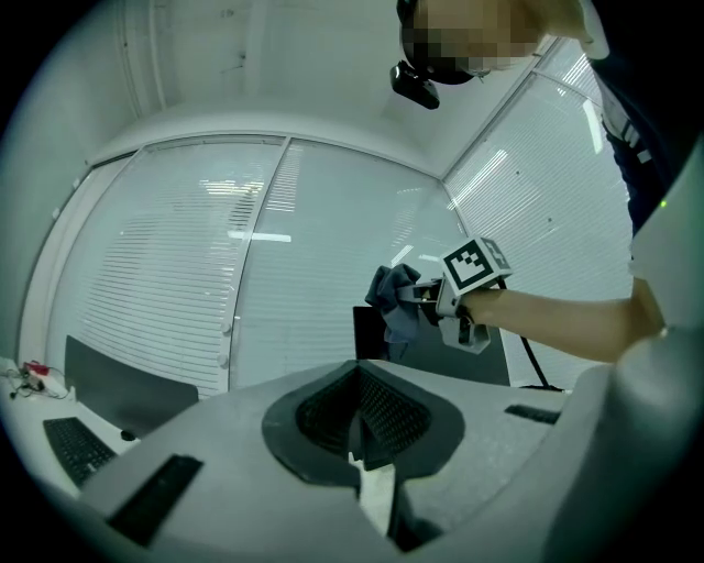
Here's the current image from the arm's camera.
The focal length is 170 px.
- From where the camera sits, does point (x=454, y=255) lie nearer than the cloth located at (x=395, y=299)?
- Yes.
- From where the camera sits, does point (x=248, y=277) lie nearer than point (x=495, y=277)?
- No.
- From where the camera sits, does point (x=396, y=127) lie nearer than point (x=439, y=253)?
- No.
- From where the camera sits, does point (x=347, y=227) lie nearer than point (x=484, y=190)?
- Yes.
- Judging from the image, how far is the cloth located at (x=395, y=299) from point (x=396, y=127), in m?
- 2.226m.
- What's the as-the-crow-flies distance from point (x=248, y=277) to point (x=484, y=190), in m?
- 1.467m.
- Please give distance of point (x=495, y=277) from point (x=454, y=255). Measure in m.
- 0.061m.
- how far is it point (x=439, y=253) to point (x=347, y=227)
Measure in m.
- 0.534m.
